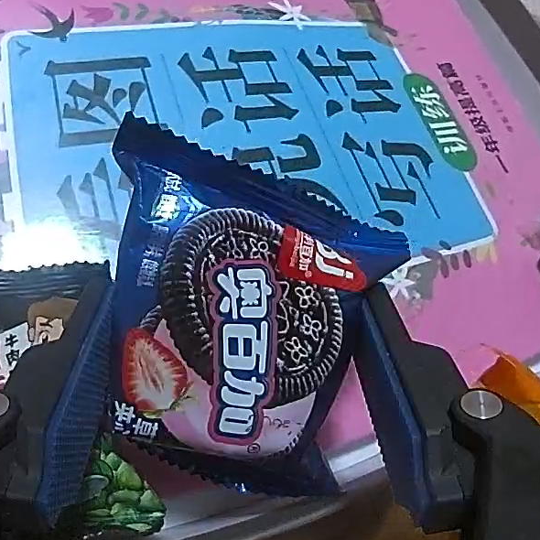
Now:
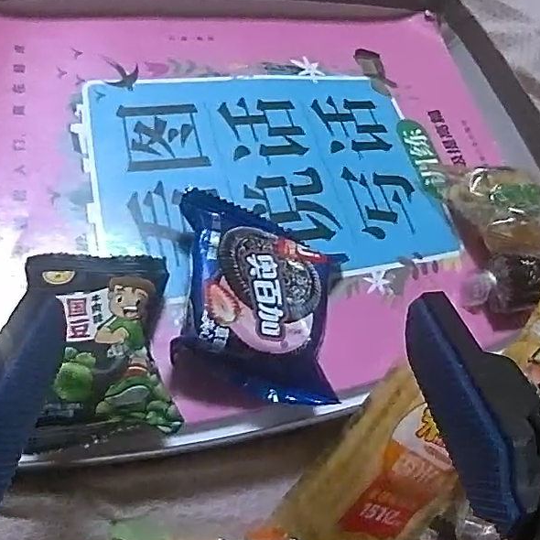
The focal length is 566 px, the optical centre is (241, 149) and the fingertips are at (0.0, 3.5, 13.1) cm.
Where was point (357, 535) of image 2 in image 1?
out of view
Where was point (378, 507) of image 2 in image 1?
out of view
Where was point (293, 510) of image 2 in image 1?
out of view
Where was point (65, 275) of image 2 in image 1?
out of view
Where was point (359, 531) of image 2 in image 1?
out of view
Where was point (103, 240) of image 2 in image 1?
[25, 244]
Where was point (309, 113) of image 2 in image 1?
[296, 66]
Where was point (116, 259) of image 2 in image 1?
[39, 272]
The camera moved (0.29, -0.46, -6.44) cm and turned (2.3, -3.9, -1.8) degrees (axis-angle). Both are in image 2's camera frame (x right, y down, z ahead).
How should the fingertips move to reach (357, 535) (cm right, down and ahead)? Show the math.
Same point in image 1: out of view, so can't triangulate
Depth by eye ≈ 14.6 cm
Right of the camera ≈ 3.7 cm
Down from the camera ≈ 12.2 cm
Offset = (right, down, depth) − fingertips = (3.7, 12.2, 14.6) − (0.0, 3.5, 13.1) = (3.7, 8.7, 1.5) cm
Would the fingertips close on that exact spot? no
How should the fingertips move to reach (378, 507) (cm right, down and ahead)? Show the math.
Same point in image 1: out of view, so can't triangulate
Depth by eye ≈ 14.6 cm
Right of the camera ≈ 4.2 cm
Down from the camera ≈ 11.1 cm
Offset = (right, down, depth) − fingertips = (4.2, 11.1, 14.6) − (0.0, 3.5, 13.1) = (4.2, 7.6, 1.5) cm
Would the fingertips close on that exact spot? no
